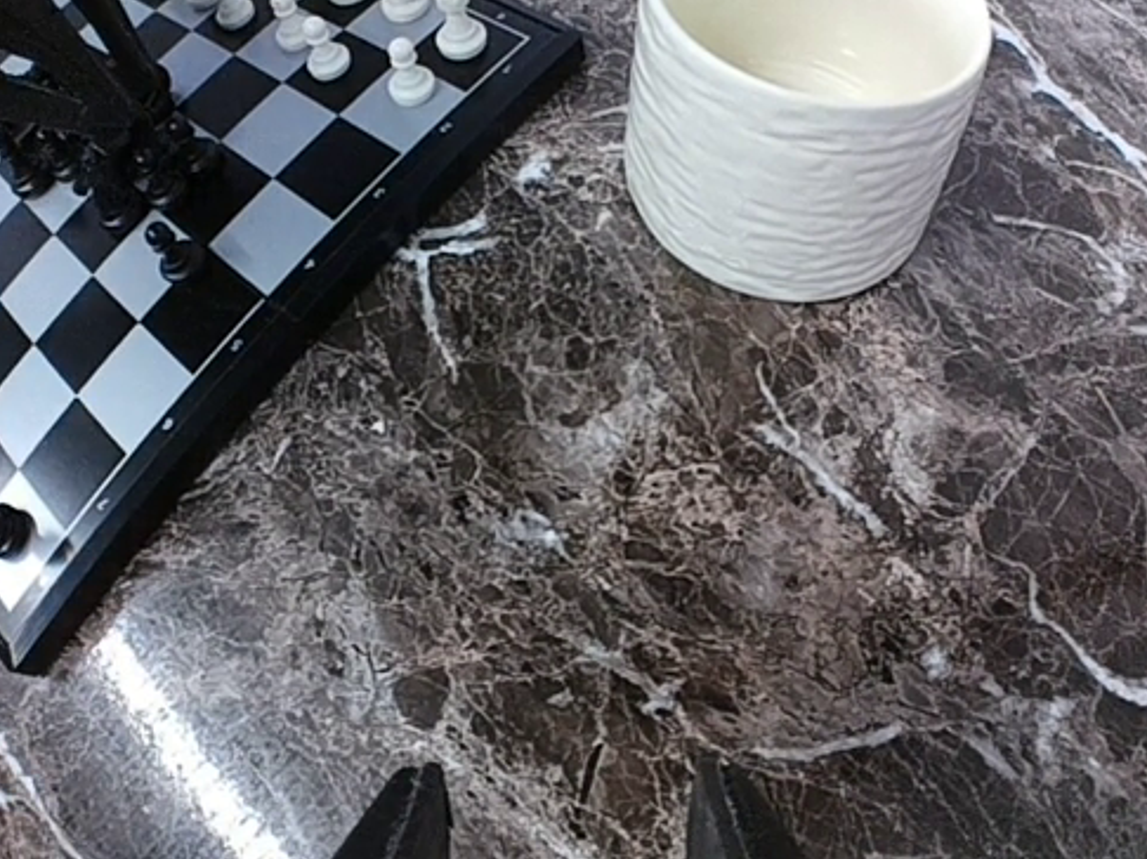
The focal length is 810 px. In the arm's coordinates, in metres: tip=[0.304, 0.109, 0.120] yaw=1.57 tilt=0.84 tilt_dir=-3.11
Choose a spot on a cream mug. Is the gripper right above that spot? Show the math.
Cream mug: pixel (810, 36)
Going straight down, the gripper lands at: (587, 755)
Gap right in the image ≈ 0.073 m
Gap up in the image ≈ 0.199 m
Image right, in the arm's axes = (cos(yaw), sin(yaw)) = (cos(1.57), sin(1.57)) = (0.001, 1.000)
Image up, in the arm's axes = (-sin(yaw), cos(yaw)) = (-1.000, 0.001)
Move = gap right × image right + gap up × image up = 0.073 × (0.001, 1.000) + 0.199 × (-1.000, 0.001) = (-0.199, 0.073) m
Goal = tip + move = (0.304, 0.109) + (-0.199, 0.073) = (0.105, 0.182) m
Distance to move = √((-0.199)² + 0.073²) = 0.212 m
Lined up (within 0.02 m)? 0.212 ≥ 0.02, so no
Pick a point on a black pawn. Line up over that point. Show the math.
Black pawn: pixel (3, 527)
Going straight down, the gripper lands at: (587, 755)
Gap right in the image ≈ -0.175 m
Gap up in the image ≈ 0.052 m
Image right, in the arm's axes = (cos(yaw), sin(yaw)) = (cos(1.57), sin(1.57)) = (0.001, 1.000)
Image up, in the arm's axes = (-sin(yaw), cos(yaw)) = (-1.000, 0.001)
Move = gap right × image right + gap up × image up = -0.175 × (0.001, 1.000) + 0.052 × (-1.000, 0.001) = (-0.052, -0.175) m
Goal = tip + move = (0.304, 0.109) + (-0.052, -0.175) = (0.252, -0.066) m
Distance to move = √((-0.052)² + (-0.175)²) = 0.183 m
Lined up before moving (within 0.02 m)? 0.183 ≥ 0.02, so no
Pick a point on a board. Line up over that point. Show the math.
Board: pixel (24, 362)
Going straight down, the gripper lands at: (587, 755)
Gap right in the image ≈ -0.188 m
Gap up in the image ≈ 0.111 m
Image right, in the arm's axes = (cos(yaw), sin(yaw)) = (cos(1.57), sin(1.57)) = (0.001, 1.000)
Image up, in the arm's axes = (-sin(yaw), cos(yaw)) = (-1.000, 0.001)
Move = gap right × image right + gap up × image up = -0.188 × (0.001, 1.000) + 0.111 × (-1.000, 0.001) = (-0.111, -0.188) m
Goal = tip + move = (0.304, 0.109) + (-0.111, -0.188) = (0.193, -0.079) m
Distance to move = √((-0.111)² + (-0.188)²) = 0.218 m
Lined up before moving (within 0.02 m)? 0.218 ≥ 0.02, so no
